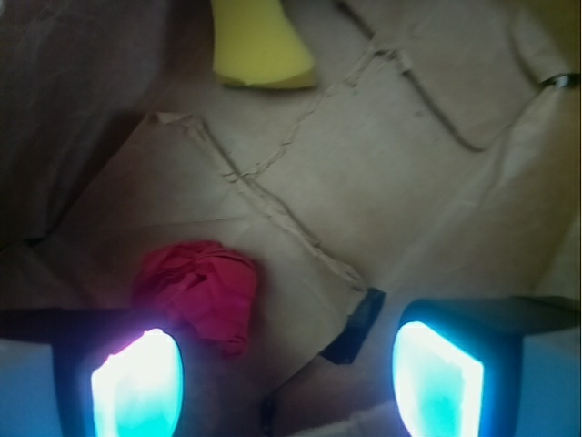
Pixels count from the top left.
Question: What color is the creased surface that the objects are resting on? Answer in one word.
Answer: Brown

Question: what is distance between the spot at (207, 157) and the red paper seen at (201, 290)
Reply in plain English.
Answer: approx 3.0 inches

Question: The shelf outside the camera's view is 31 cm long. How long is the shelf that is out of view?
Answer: The shelf is 31 cm long.

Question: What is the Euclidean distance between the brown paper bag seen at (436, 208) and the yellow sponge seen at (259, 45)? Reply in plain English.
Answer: Somewhere around 5.3 inches.

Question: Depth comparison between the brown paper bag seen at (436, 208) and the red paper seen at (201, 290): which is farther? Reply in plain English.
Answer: The brown paper bag is more distant.

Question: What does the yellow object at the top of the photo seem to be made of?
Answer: Sponge or foam

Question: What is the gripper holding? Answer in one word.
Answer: Nothing

